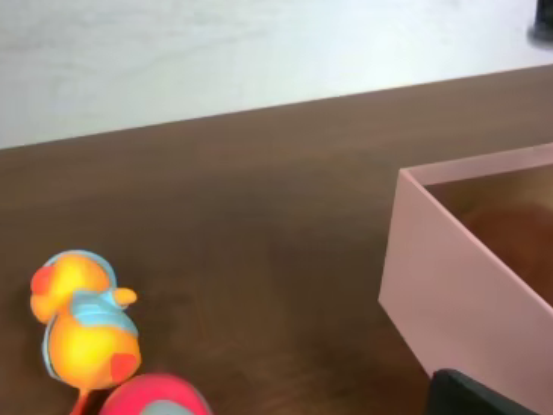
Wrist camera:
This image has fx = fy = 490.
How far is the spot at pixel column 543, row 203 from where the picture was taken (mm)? 303 mm.
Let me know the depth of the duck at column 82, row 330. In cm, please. 26 cm.
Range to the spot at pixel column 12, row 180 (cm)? 50 cm.
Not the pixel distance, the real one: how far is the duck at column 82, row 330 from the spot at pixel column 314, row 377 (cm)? 14 cm.
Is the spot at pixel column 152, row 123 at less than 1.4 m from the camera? Yep.
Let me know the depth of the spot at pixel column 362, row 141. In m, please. 0.55 m.
